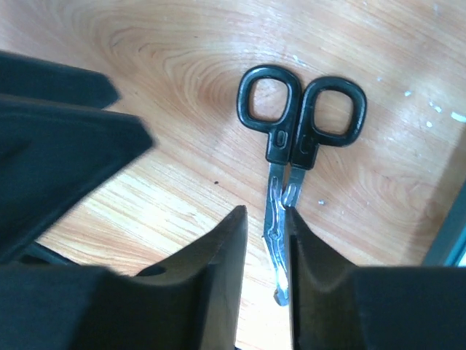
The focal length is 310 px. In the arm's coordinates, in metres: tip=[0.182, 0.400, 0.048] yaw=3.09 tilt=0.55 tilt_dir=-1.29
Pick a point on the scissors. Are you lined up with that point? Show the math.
Scissors: at (296, 138)
Where the gripper would land: (275, 193)
Error right in the image ≈ 0.011 m
Error up in the image ≈ 0.032 m
Image right, in the arm's axes = (cos(yaw), sin(yaw)) = (cos(3.09), sin(3.09)) = (-0.999, 0.052)
Image up, in the arm's axes = (-sin(yaw), cos(yaw)) = (-0.052, -0.999)
Move = error right × image right + error up × image up = 0.011 × (-0.999, 0.052) + 0.032 × (-0.052, -0.999) = (-0.013, -0.031) m
Goal = tip + move = (0.182, 0.400) + (-0.013, -0.031) = (0.169, 0.369) m
Length of the move = √((-0.013)² + (-0.031)²) = 0.034 m
Lined up (within 0.02 m)? 0.034 ≥ 0.02, so no
